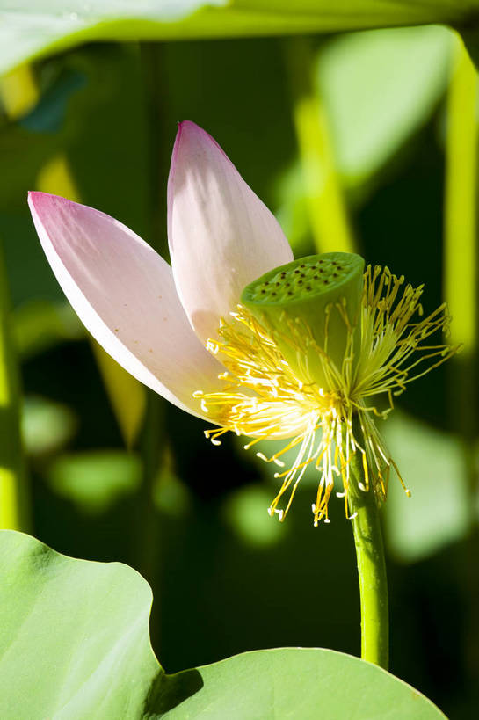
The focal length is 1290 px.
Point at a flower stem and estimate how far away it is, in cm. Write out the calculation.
Pixel: (369, 565)
Edges: (355, 426), (380, 665)
Size in the image = √((380 - 355)² + (665 - 426)²) = 240 px
Real size ≈ 6.9 cm
Distance = focal length × real size / size in the image = 1290 × 6.9 / 240 = 37.1 cm
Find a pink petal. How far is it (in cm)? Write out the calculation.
Pixel: (125, 298)
Edges: (40, 192), (204, 416)
Size in the image = √((204 - 40)² + (416 - 192)²) = 278 px
Real size ≈ 8.1 cm
Distance = focal length × real size / size in the image = 1290 × 8.1 / 278 = 37.6 cm
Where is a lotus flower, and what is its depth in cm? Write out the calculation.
Pixel: (229, 329)
Edges: (29, 195), (391, 462)
Size in the image = √((391 - 29)² + (462 - 195)²) = 450 px
Real size ≈ 13.4 cm
Distance = focal length × real size / size in the image = 1290 × 13.4 / 450 = 38.4 cm
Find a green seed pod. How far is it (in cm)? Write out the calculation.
Pixel: (311, 312)
Edges: (308, 258), (320, 386)
Size in the image = √((320 - 308)² + (386 - 258)²) = 129 px
Real size ≈ 3.7 cm
Distance = focal length × real size / size in the image = 1290 × 3.7 / 129 = 37.0 cm
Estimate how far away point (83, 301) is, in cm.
37.2
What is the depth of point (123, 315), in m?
0.375
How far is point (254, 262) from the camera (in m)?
0.389
